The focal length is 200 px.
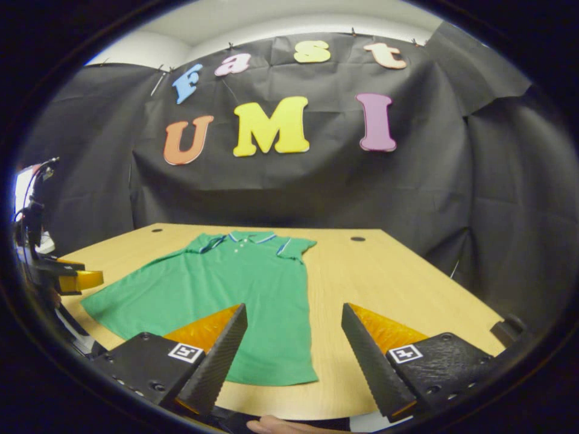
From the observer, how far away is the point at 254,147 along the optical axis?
80.8cm

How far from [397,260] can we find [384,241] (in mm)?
176

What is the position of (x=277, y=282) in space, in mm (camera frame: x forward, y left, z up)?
(378, 25, -153)

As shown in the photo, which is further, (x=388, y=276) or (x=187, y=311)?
(x=388, y=276)

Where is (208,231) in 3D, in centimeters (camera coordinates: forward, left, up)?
(79.1, 35.5, -6.8)

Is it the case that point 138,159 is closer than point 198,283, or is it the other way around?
point 198,283

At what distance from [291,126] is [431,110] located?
0.678 meters

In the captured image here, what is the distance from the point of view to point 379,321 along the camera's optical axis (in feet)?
0.333

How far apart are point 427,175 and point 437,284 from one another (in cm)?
57.0

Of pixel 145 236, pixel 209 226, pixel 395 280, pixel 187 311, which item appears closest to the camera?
pixel 187 311

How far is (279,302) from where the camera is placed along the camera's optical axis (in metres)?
0.308

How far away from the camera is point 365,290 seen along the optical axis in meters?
0.326

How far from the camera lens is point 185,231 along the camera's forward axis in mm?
780

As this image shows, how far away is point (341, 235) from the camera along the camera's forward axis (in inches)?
27.85

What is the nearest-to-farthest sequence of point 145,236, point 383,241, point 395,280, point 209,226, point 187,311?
point 187,311, point 395,280, point 383,241, point 145,236, point 209,226

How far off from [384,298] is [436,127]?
0.845 metres

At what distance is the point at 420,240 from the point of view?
0.684 m

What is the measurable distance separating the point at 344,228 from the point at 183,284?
0.665 meters

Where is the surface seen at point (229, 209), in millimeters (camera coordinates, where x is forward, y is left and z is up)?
(875, 281, 41)

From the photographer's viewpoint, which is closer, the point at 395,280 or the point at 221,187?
the point at 395,280

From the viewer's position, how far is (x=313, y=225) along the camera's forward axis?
835 mm

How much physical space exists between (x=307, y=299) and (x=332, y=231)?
1.602ft

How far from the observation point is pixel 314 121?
73.5 centimetres
